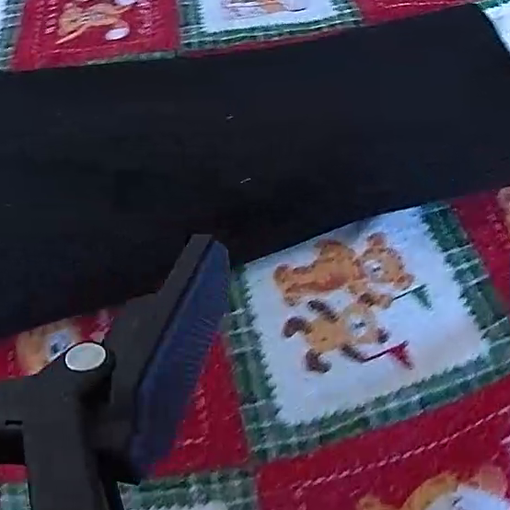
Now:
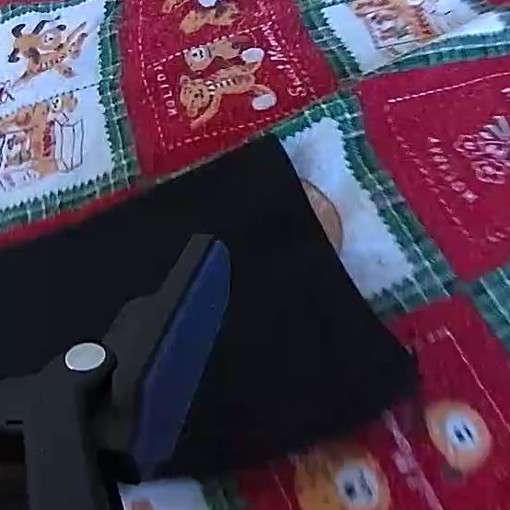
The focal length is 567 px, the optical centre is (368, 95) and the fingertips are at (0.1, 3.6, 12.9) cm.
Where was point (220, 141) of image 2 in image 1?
[426, 8]
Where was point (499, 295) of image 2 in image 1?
out of view
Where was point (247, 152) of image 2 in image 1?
[452, 15]
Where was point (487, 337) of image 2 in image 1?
out of view
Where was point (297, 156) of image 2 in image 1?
[495, 20]
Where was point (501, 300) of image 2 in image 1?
out of view
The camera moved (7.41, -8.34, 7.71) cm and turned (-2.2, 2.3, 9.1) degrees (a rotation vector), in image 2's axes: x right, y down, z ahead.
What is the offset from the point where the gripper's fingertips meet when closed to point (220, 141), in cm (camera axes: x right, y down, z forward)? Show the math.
Match in image 1: (426, 8)
Lens distortion: small
With the camera's turn undone = (426, 8) rotated by (2.2, -2.3, -9.1) degrees = (387, -20)
Parallax in x = 387 - 220 = 167 px
Pixels from centre = 387 - 368 = 19 px
Depth = (focal length * move right - pixels from centre * move ahead) / parallax = (567 * 7.41 - 19 * 7.71) / 167 = (4201.47 - 146.49) / 167 = 4054.98 / 167 = 24.3 cm
Right of the camera: about -6.5 cm
Down from the camera: about 2.0 cm
Offset = (right, down, depth) - fingertips = (-6.5, 2.0, 24.3) - (0.1, 3.6, 12.9) = (-6.6, -1.6, 11.4) cm
Would the fingertips close on that exact spot? no
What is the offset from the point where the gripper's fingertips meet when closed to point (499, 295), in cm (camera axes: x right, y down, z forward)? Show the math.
Match in image 1: out of view, so can't triangulate
Depth: about 18.0 cm
Right of the camera: about 4.5 cm
Down from the camera: about 6.8 cm
Offset = (right, down, depth) - fingertips = (4.5, 6.8, 18.0) - (0.1, 3.6, 12.9) = (4.4, 3.2, 5.1) cm
Would the fingertips close on that exact spot? no
